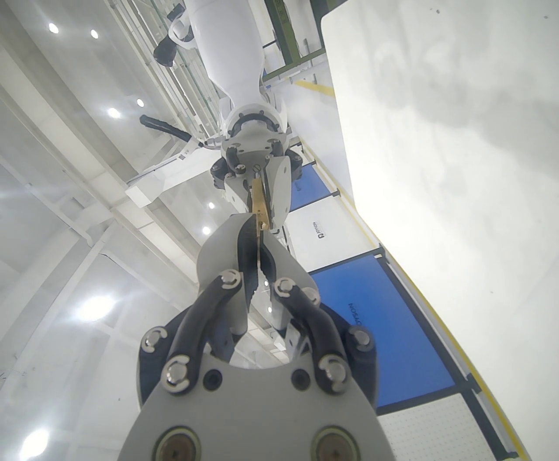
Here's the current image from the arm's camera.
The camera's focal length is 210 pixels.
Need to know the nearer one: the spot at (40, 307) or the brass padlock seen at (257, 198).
brass padlock seen at (257, 198)

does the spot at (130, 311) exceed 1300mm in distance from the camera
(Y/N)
Y

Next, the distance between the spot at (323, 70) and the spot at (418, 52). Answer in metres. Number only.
2.507

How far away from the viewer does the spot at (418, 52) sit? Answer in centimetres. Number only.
24.4

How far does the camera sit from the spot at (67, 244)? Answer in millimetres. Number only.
2422

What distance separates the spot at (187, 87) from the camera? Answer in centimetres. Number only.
484.1

